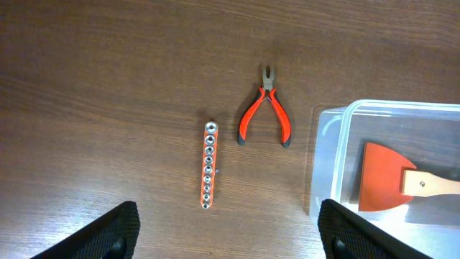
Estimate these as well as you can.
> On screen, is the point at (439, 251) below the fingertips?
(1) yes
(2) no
(1) yes
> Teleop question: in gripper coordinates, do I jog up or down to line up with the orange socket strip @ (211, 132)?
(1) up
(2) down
(2) down
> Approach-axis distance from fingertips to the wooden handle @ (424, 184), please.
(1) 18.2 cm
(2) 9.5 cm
(1) 18.2 cm
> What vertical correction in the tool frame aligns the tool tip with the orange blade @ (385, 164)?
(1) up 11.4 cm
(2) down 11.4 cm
(2) down 11.4 cm
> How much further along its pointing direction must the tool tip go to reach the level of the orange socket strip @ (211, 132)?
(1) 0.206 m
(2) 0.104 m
(1) 0.206 m
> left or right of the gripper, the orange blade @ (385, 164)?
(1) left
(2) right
(2) right
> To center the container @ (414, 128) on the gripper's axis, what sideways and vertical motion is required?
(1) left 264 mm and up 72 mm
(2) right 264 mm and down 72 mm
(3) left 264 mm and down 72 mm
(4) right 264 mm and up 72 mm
(2) right 264 mm and down 72 mm
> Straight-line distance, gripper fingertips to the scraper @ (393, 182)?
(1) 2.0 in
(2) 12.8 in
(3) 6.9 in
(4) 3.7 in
(2) 12.8 in
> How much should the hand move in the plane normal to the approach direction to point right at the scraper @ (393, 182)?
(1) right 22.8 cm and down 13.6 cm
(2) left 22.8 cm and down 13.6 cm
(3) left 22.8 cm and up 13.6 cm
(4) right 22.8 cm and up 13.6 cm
(1) right 22.8 cm and down 13.6 cm
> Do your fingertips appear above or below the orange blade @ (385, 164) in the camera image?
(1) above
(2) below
(2) below
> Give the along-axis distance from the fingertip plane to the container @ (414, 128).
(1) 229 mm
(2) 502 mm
(1) 229 mm
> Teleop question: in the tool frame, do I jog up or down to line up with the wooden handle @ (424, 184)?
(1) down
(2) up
(1) down
